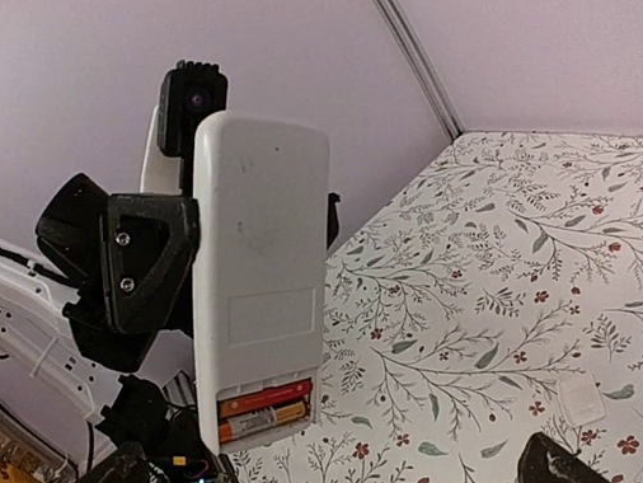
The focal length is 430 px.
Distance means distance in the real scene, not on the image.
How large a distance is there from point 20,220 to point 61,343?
0.854 feet

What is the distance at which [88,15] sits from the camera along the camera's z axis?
540mm

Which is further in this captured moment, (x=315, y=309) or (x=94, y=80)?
(x=94, y=80)

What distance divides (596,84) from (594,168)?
139mm

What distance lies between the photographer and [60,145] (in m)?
0.56

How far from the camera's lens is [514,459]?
306 mm

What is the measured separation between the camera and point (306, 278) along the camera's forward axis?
169 mm

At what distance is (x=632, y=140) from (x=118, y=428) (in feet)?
2.57

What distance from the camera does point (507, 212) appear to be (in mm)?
566

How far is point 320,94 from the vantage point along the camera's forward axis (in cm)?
74.8

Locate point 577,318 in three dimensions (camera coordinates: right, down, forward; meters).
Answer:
(0.254, 0.076, 0.374)

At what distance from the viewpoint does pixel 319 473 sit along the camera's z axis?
40.7 cm

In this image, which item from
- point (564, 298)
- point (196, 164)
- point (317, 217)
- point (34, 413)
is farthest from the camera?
point (34, 413)

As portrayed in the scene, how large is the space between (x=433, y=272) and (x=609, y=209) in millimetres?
246

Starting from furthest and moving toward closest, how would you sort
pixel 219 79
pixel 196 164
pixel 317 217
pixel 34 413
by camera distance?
pixel 34 413 → pixel 219 79 → pixel 317 217 → pixel 196 164

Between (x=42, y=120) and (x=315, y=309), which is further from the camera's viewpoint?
(x=42, y=120)

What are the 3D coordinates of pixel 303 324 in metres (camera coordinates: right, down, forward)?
(-0.007, 0.033, 0.170)

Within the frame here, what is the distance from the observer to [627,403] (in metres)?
0.28

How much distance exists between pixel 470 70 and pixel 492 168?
0.672 ft

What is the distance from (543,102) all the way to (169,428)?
757mm

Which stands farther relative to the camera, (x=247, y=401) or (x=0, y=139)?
(x=0, y=139)

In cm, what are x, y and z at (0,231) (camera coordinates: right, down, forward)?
(-49.1, -1.6, 53.9)

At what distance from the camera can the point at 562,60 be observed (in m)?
0.56
